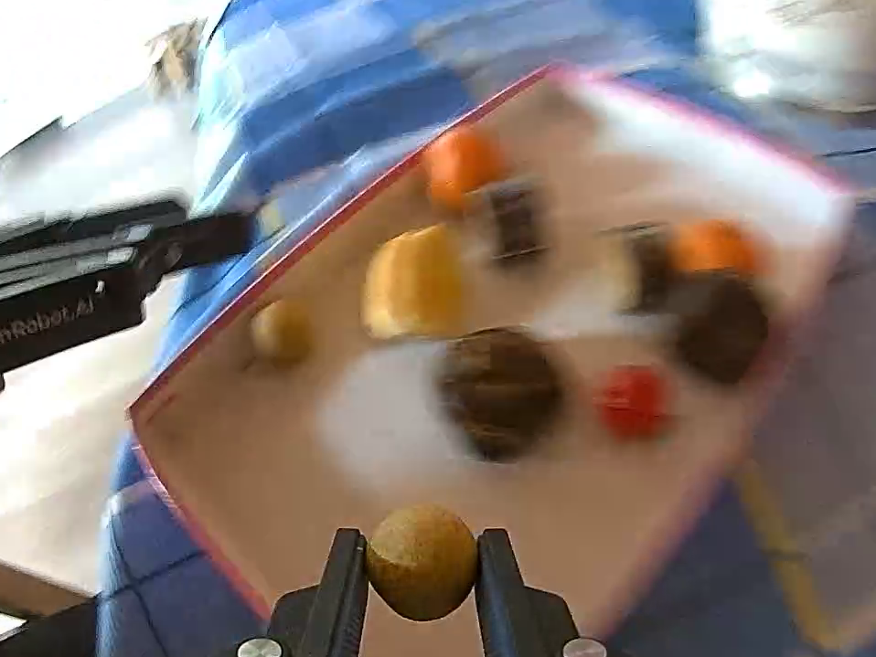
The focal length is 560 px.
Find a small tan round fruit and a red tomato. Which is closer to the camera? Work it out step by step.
Small tan round fruit: at (423, 550), depth ≈ 10.9 cm
Red tomato: at (632, 394), depth ≈ 17.8 cm
Depths: 10.9 < 17.8
Closer to the camera: small tan round fruit
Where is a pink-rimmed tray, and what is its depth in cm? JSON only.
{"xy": [261, 460], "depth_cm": 22.2}
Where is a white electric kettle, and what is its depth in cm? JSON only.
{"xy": [809, 6], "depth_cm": 20.9}
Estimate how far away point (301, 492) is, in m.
0.211
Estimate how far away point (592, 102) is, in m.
0.283
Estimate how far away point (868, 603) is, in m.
0.145
